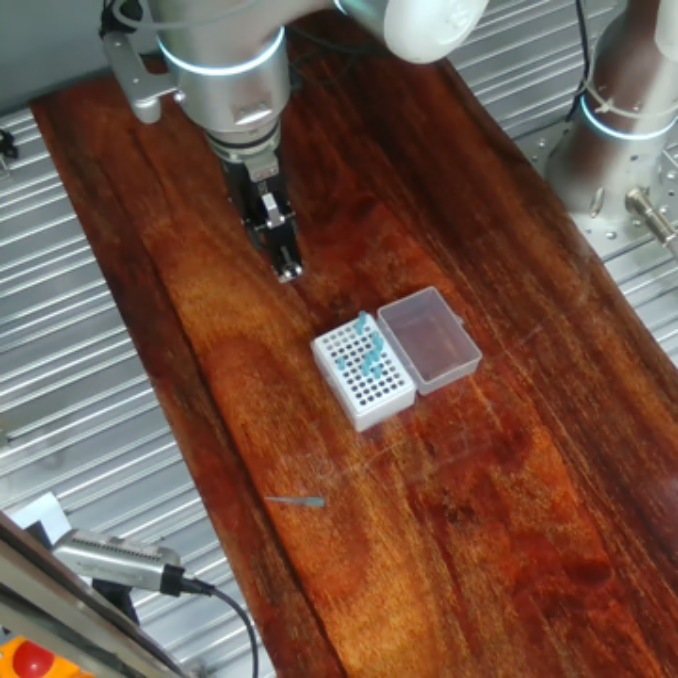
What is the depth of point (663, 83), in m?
1.000
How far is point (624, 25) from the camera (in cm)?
96.7
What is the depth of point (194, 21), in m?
0.632
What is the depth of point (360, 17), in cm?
64.7
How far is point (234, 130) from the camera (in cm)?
73.9
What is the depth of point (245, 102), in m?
0.713
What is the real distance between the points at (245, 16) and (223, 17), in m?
0.018
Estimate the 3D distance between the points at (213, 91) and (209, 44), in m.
0.052
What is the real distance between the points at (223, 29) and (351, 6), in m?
0.096
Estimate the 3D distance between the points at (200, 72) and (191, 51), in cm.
3.4
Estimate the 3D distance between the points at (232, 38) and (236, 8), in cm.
2.7
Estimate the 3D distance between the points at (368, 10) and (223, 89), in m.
0.141
